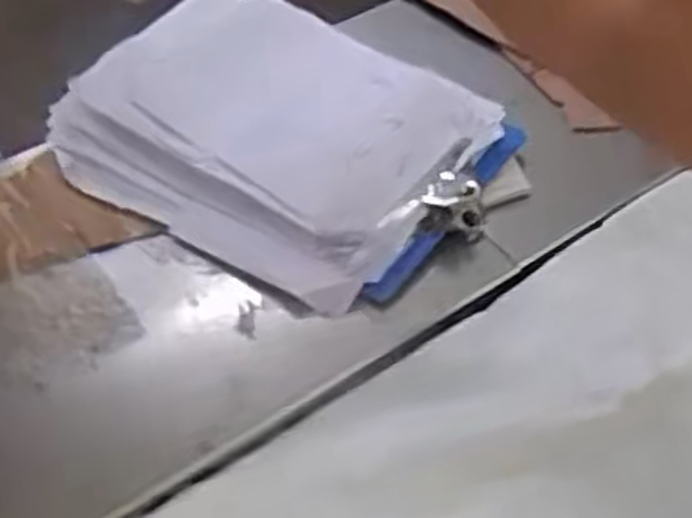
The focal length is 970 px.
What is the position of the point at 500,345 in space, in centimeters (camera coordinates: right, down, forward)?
(7.8, 4.4, 48.9)

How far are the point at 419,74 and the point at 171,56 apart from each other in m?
0.149

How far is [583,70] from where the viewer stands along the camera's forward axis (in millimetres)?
325

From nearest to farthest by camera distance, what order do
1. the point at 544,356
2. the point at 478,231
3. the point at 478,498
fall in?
the point at 478,498 → the point at 544,356 → the point at 478,231

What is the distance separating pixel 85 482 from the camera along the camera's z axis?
436mm

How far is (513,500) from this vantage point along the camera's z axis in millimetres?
426

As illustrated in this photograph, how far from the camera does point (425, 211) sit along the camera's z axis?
1.690ft

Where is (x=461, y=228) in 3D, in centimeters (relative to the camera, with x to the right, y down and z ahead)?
(6.3, -1.6, 52.5)

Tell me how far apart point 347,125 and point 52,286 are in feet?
0.615

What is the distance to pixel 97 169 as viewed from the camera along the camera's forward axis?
1.784 feet

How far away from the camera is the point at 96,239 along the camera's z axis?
0.526 m

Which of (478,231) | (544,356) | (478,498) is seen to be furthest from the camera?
(478,231)

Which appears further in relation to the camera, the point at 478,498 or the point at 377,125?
the point at 377,125

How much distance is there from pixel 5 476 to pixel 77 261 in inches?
4.81

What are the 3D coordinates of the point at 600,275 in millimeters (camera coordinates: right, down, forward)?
(132, 9, 504)

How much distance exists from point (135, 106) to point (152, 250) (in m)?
0.090

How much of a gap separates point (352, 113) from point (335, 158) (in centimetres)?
4.1

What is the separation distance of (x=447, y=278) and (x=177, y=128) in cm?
17.1

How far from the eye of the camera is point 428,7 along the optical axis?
2.191 feet

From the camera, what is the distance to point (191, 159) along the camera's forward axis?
530 mm

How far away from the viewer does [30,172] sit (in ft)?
1.818

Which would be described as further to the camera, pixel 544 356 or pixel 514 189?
pixel 514 189

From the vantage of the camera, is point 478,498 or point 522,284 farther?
point 522,284
